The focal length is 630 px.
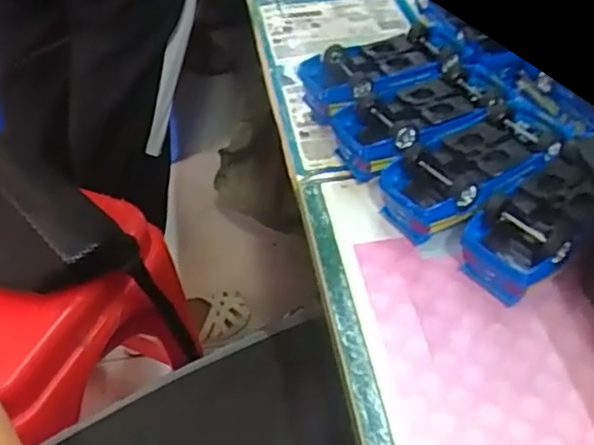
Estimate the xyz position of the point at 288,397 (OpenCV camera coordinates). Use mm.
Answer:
(-7, 138, 494)

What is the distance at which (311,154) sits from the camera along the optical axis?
47.8cm

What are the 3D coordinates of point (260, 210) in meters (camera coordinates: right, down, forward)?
(-0.072, -0.024, 1.222)

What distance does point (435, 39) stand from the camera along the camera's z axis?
1.832ft

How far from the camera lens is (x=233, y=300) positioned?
1286 millimetres

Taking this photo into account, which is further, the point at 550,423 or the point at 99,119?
the point at 99,119

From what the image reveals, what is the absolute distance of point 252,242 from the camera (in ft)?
4.60

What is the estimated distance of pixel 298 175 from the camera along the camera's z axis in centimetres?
45.8

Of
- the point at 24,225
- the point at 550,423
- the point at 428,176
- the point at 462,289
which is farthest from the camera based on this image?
the point at 24,225

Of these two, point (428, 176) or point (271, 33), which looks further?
point (271, 33)

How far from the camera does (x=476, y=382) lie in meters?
0.34

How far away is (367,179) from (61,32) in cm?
62.3

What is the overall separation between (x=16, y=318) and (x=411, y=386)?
0.45 metres

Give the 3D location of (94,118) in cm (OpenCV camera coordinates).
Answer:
(-32.8, -16.8, 101.4)

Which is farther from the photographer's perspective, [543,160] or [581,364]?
[543,160]

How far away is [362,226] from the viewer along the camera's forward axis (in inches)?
16.53

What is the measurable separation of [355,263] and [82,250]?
0.31m

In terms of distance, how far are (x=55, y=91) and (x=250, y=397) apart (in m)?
0.74

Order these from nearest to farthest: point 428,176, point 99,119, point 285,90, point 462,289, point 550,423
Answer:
1. point 550,423
2. point 462,289
3. point 428,176
4. point 285,90
5. point 99,119

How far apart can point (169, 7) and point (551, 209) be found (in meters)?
0.49

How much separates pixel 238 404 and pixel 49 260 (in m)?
0.27

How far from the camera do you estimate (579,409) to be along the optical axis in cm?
32.7

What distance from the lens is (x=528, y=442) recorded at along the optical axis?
313 mm
